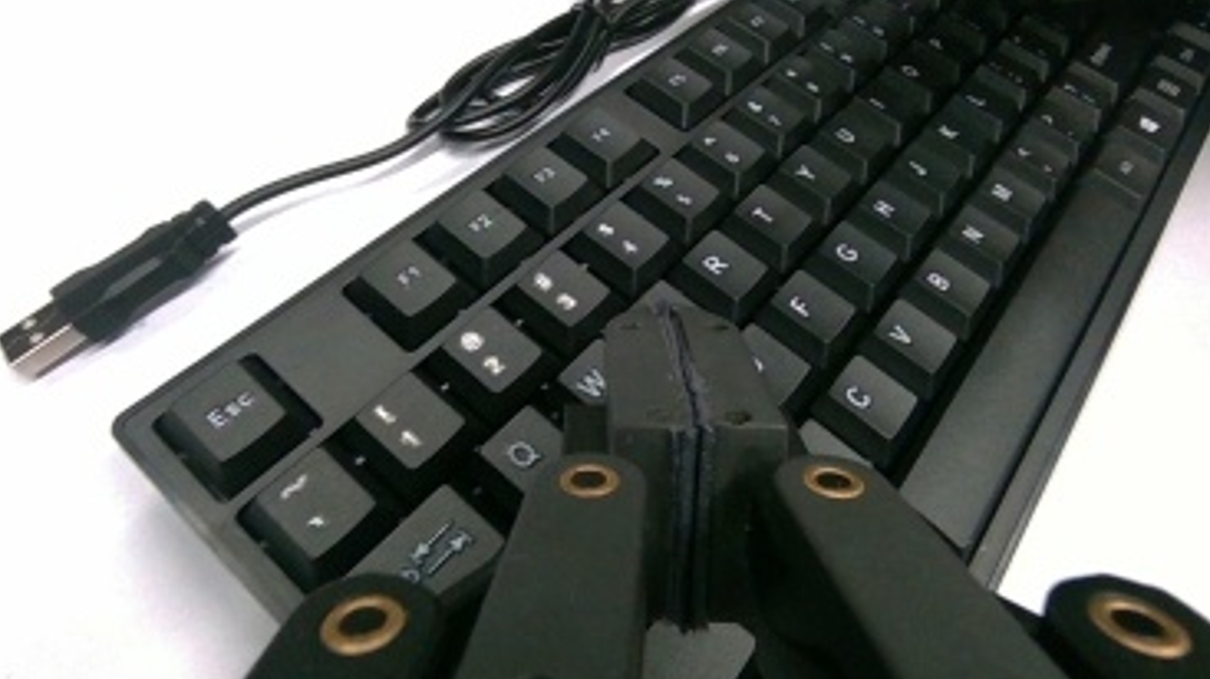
> With x growing to the right, is centre_x minus the black keyboard at [878, 169]'s x less than zero? Return JSON.
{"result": "yes"}
> Would taping a card over the right half of the image leave the usb plug mostly uncovered? Return JSON.
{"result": "yes"}
> To approach the usb plug, should a gripper at the image's centre head right or left in the picture? Return JSON.
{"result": "left"}
> Which half, top or bottom, does the black keyboard at [878, 169] occupy after the frame is given a three-quarter turn clockwise? Return JSON.
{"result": "top"}
